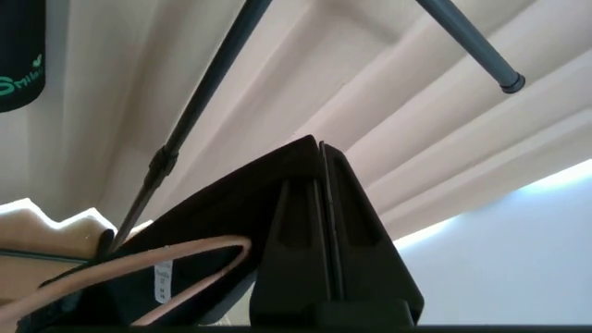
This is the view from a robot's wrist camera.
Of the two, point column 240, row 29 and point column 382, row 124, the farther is point column 382, row 124.
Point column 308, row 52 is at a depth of 600mm.
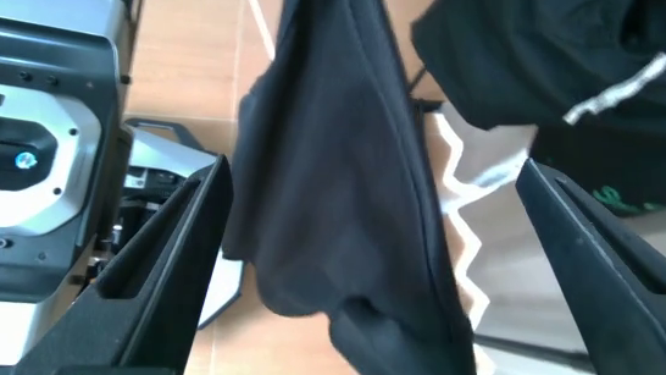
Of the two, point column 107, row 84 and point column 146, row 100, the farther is point column 146, row 100.
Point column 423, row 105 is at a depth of 1376mm.
